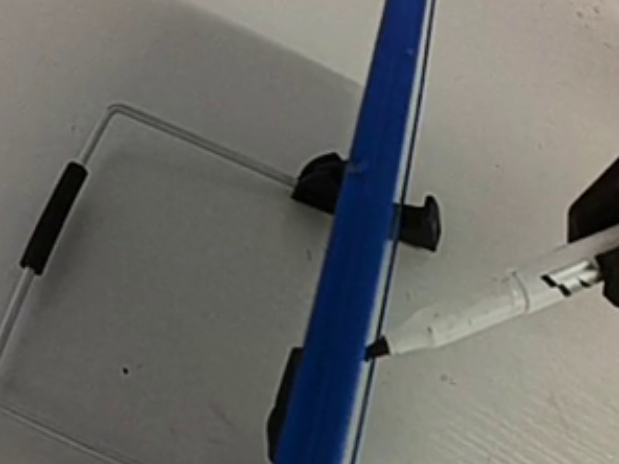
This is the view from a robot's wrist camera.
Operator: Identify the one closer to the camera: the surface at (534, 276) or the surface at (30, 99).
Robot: The surface at (534, 276).
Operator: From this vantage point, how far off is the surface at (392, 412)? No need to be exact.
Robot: 305 millimeters.
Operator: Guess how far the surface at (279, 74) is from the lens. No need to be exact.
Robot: 396 millimeters.
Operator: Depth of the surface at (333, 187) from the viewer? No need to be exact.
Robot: 345 millimeters.
